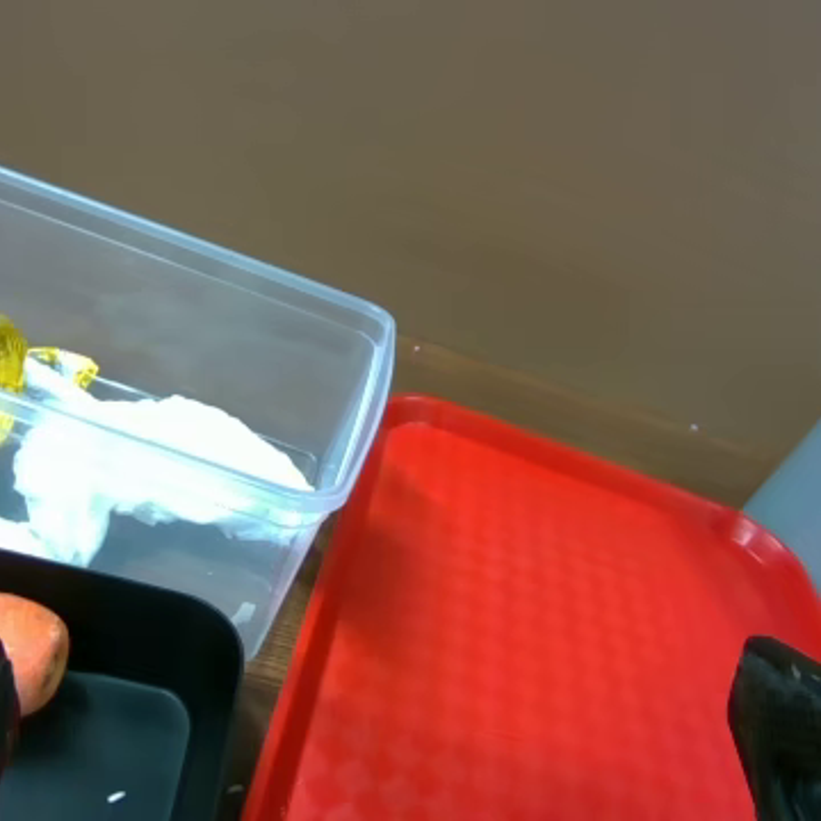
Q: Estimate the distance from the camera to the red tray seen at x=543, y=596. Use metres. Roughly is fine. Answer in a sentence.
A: In this image, the depth of the red tray is roughly 0.39 metres.
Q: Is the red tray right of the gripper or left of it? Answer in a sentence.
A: In the photo, the red tray is found to the right of the gripper.
